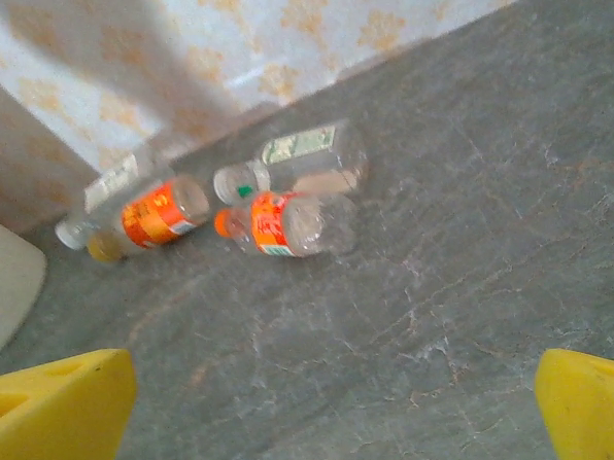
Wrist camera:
Input: If I want to set a napkin beside the orange-label bottle at (151, 220) on the side away from the green-and-white label at (282, 148), which side of the orange-label bottle at (151, 220) is that in the image, right or left?
Output: Left.
Input: Which of the orange-label bottle at (151, 220) or the green-and-white label at (282, 148) would come nearer the other if slid leftward in the camera's view?
Output: The green-and-white label.
Input: If you pan a magnifier upward starting at the photo's bottom edge, which of the green-and-white label at (282, 148) or the orange-label bottle at (151, 220) does it pass over first?
Output: The orange-label bottle.
